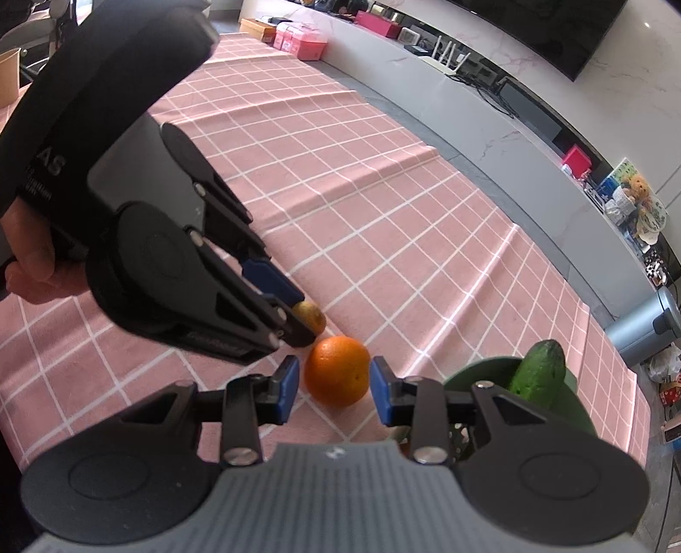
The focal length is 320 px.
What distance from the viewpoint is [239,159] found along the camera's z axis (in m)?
0.30

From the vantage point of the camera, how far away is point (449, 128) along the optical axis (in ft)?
4.70

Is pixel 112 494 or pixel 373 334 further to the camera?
pixel 373 334

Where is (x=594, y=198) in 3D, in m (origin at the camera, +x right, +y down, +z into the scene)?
(1.213, -0.385, 1.159)

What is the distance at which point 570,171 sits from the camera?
119.8 centimetres

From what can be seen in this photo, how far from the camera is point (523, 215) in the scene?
4.463ft

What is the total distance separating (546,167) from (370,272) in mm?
1410

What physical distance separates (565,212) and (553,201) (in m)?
0.08

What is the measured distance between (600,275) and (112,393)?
1782mm

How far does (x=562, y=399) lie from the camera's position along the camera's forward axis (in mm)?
168

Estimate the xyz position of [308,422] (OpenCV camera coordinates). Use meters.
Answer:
(-0.020, 0.089, 0.184)

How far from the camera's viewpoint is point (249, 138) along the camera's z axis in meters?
0.32

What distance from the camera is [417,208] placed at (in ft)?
1.14

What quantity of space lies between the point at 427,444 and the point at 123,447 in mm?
64

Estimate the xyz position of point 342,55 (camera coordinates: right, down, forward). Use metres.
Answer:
(0.012, -1.296, 1.573)

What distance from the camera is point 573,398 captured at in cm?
16.4

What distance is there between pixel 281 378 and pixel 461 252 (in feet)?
0.91

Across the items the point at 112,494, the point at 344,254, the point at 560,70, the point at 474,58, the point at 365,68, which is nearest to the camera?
the point at 112,494

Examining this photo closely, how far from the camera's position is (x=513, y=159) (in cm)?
130.0

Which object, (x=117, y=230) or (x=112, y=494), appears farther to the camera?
(x=117, y=230)

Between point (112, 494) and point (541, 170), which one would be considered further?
point (541, 170)

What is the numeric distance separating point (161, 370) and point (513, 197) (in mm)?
1616

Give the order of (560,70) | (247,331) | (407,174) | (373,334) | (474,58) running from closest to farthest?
(247,331) → (373,334) → (407,174) → (560,70) → (474,58)
